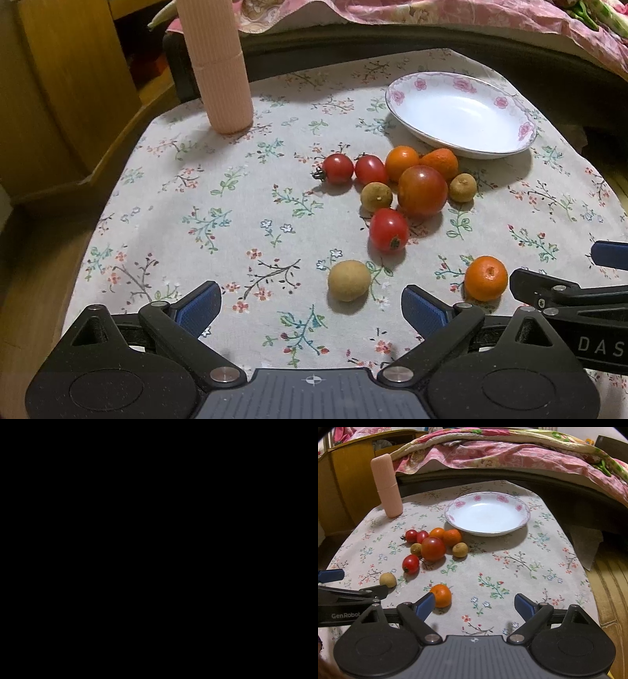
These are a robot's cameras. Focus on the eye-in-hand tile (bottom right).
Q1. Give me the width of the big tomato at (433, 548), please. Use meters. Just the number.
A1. 0.044

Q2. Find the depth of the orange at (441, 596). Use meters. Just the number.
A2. 0.183

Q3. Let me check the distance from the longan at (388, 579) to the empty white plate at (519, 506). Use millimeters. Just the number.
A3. 318

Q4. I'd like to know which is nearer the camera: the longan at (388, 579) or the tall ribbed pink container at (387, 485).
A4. longan

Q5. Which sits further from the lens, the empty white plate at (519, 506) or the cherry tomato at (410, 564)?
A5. empty white plate

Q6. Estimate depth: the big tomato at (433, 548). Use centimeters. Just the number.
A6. 23.0

